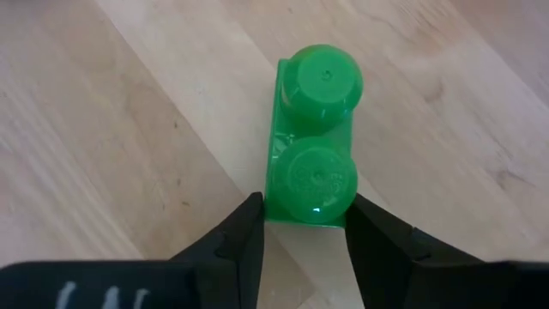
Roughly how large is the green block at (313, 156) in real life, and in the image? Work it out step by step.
Physical span: about 6.0 cm
Edges: (308, 224), (322, 45)
Apparent span = sqrt((322 - 308)^2 + (224 - 45)^2) = 180 px
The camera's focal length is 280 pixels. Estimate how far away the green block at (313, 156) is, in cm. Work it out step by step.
Distance from the camera = focal length * physical span / apparent span = 280 * 6.0 / 180 = 9.3 cm
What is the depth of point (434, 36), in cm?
13.9
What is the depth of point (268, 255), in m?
0.116
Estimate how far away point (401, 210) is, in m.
0.122
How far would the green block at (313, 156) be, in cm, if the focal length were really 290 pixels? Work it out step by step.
Distance from the camera = focal length * physical span / apparent span = 290 * 6.0 / 180 = 9.7 cm
